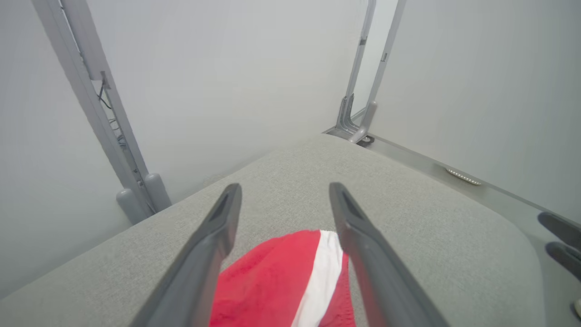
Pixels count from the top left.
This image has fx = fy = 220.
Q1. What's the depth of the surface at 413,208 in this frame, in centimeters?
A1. About 39.6 centimeters.

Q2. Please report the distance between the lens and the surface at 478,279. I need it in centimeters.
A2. Around 30.1 centimeters.

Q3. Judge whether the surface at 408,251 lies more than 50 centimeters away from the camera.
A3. no

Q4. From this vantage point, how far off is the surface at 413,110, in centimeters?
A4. About 82.7 centimeters from the camera.

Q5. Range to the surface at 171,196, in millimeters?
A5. I'd say 620 millimeters.

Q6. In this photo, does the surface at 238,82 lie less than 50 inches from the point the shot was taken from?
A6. yes

